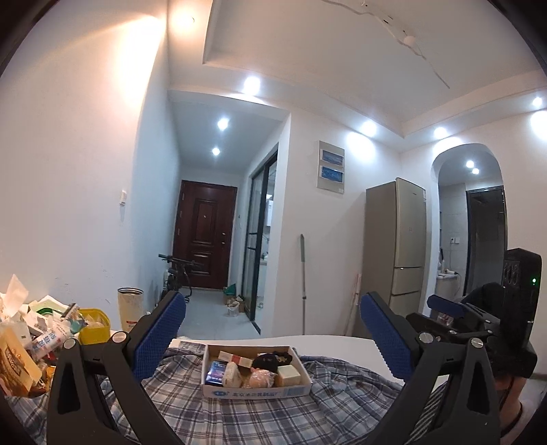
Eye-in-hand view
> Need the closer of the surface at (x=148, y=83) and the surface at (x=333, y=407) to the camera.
The surface at (x=333, y=407), by the look of it.
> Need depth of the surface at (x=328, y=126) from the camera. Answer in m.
Depth: 2.04 meters.
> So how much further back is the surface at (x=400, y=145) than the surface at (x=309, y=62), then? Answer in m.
I'd say 0.86 meters.
